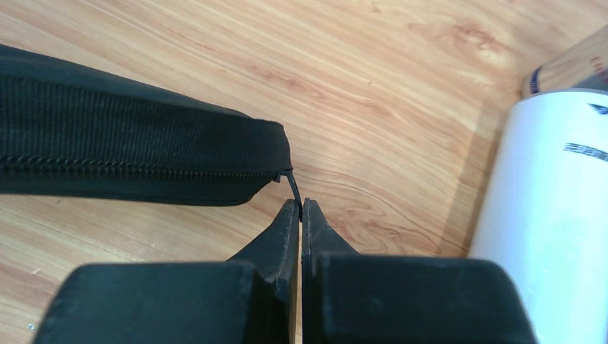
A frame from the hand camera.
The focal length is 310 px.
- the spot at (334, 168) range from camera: 20.4 cm
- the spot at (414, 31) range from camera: 24.2 cm
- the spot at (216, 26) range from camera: 21.5 cm
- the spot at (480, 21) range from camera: 25.6 cm
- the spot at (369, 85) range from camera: 22.4 cm
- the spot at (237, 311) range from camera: 3.2 cm
